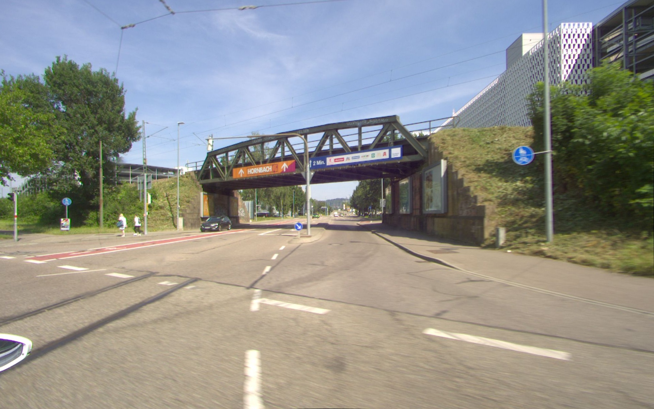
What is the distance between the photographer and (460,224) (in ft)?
52.7

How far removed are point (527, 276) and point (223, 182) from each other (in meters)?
37.2

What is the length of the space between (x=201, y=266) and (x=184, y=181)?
32936 mm

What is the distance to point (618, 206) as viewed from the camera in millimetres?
10962

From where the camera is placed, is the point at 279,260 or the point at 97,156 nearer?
the point at 279,260

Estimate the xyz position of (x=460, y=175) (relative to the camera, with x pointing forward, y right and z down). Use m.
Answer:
(16.45, 6.54, -1.69)

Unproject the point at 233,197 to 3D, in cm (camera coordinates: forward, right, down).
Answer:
(4960, -1400, -192)

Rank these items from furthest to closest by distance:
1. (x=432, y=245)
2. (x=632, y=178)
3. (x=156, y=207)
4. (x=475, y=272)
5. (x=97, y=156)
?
(x=97, y=156) → (x=156, y=207) → (x=432, y=245) → (x=632, y=178) → (x=475, y=272)

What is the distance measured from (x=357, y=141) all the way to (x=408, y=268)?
1904cm

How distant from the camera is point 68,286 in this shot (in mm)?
7111

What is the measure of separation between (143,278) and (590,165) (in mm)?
14837

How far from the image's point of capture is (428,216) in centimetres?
2186

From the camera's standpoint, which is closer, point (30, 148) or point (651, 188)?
point (651, 188)

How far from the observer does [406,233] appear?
23317 mm

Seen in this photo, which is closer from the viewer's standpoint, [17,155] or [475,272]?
[475,272]

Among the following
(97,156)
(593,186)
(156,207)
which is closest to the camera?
(593,186)

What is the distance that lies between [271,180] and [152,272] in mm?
30374

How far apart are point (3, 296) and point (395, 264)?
9120 mm

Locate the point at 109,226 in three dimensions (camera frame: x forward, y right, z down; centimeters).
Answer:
(3202, -2087, 144)

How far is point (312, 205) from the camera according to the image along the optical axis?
21.0 metres

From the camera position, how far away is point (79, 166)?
3332 cm

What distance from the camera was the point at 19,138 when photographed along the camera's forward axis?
26804 millimetres

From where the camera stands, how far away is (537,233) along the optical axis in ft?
38.9
